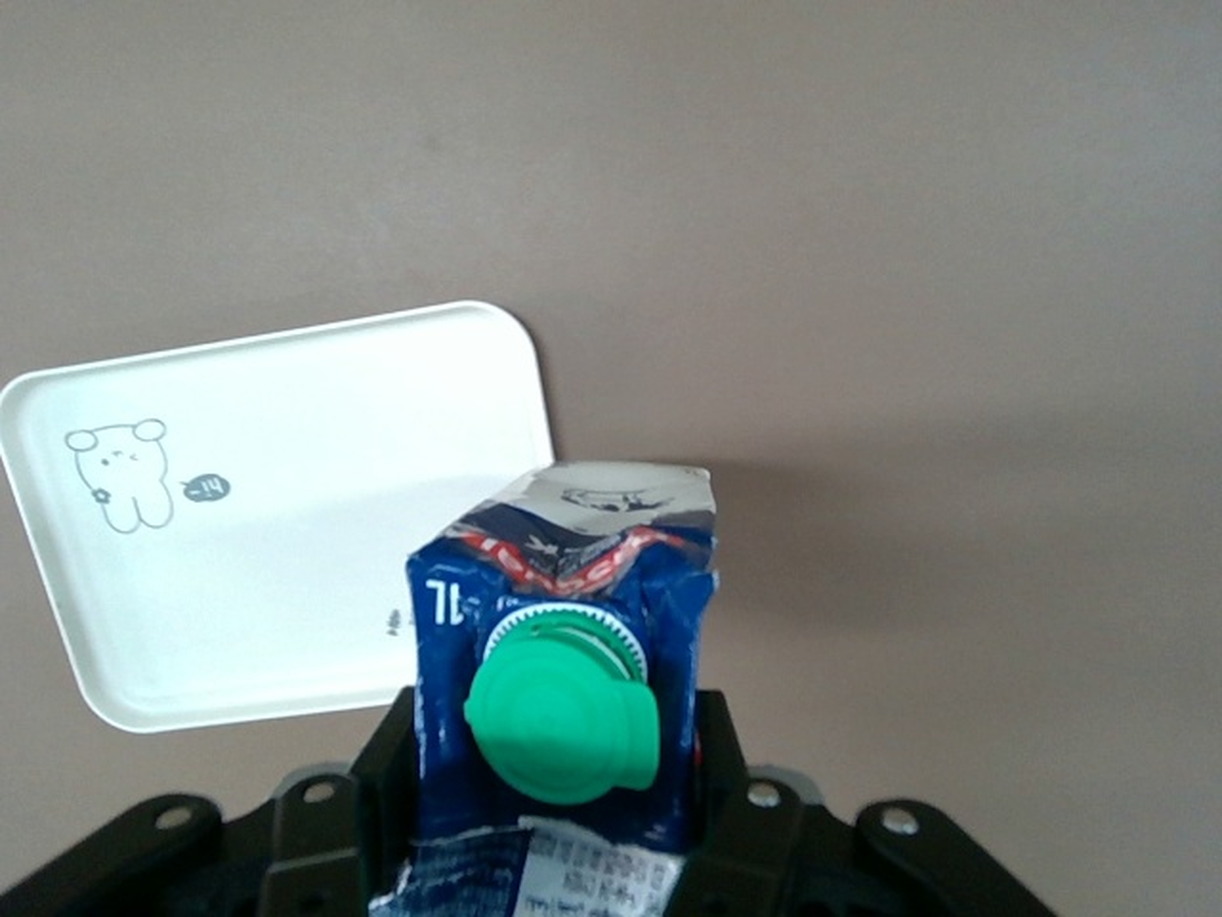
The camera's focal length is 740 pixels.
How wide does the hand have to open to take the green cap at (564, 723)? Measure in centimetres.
3.1 cm
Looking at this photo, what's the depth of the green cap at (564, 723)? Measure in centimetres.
12.1 cm
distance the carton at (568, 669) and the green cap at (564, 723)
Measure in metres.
0.009 m
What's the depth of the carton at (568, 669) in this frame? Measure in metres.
0.120 m
